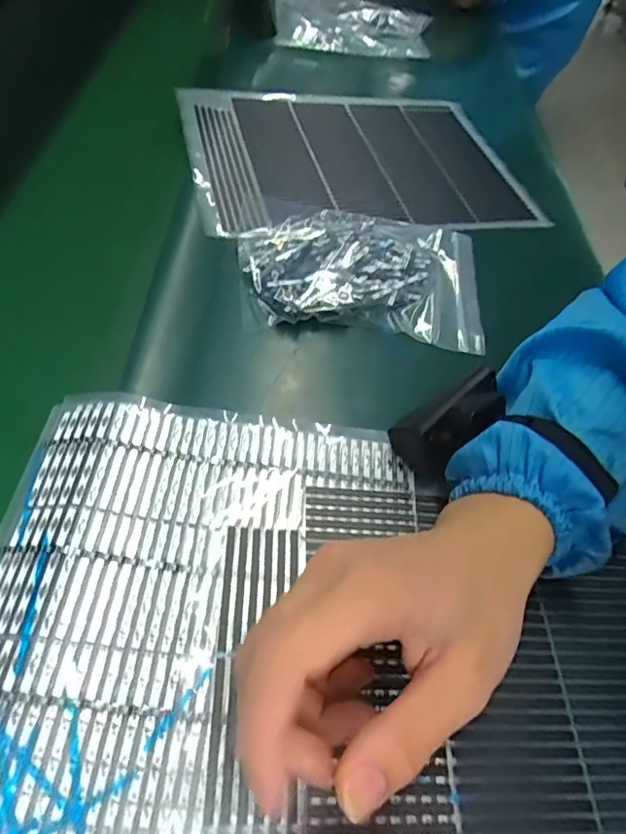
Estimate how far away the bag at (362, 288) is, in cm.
42.2
